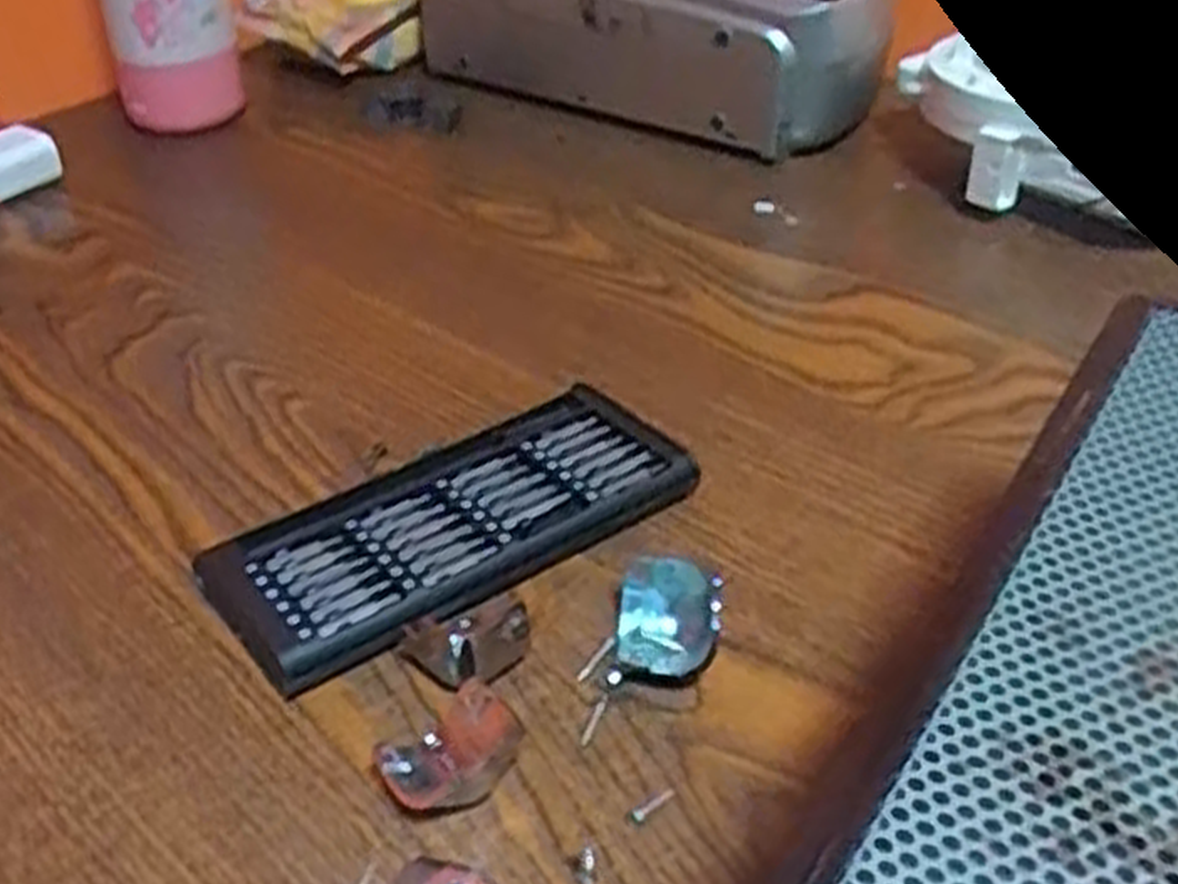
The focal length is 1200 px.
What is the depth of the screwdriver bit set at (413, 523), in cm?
38.1
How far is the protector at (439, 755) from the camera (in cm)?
30.9
